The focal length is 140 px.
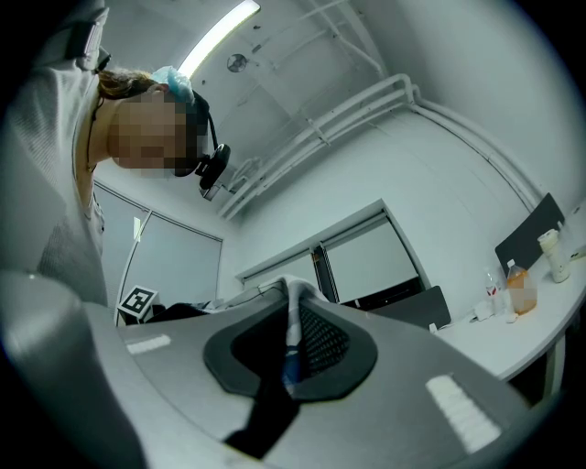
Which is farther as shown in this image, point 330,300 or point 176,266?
point 176,266

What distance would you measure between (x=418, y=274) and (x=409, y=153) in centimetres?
107.5

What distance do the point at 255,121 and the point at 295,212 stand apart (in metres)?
1.623

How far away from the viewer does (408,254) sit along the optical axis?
90.5cm

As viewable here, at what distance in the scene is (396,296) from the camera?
877 millimetres

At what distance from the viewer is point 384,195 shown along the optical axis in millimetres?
1022

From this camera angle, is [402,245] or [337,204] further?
[337,204]

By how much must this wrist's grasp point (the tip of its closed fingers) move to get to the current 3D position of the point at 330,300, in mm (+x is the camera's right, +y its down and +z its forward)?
(336, 583, 1063)

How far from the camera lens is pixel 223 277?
184.3 cm

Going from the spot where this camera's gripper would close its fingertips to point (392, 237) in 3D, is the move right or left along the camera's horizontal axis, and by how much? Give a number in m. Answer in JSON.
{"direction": "right", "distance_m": 0.835}

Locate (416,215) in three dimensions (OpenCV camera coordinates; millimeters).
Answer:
(872, -115, 807)

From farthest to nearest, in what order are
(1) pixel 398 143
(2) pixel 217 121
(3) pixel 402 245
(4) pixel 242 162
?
(4) pixel 242 162 > (2) pixel 217 121 > (1) pixel 398 143 > (3) pixel 402 245

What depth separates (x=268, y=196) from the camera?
224.1 cm

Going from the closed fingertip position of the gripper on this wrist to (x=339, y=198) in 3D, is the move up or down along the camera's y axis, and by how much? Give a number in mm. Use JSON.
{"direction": "up", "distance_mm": 384}

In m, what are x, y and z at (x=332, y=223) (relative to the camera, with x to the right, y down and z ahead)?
(0.348, -0.072, 1.250)

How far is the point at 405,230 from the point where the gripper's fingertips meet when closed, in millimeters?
1070

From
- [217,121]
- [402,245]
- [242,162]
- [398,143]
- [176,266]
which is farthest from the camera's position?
[242,162]

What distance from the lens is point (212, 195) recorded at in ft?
7.166

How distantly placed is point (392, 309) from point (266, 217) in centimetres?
181.0

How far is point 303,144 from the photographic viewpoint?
64.73 inches

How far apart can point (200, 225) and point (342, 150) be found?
231.9 cm

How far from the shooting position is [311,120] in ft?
4.185

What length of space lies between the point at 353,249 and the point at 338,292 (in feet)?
1.378

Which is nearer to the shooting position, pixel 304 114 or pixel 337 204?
pixel 337 204

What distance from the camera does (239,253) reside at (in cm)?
215.1

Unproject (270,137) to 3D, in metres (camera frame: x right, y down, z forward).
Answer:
(-0.407, -1.556, 2.016)

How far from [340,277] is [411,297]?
2.135 ft
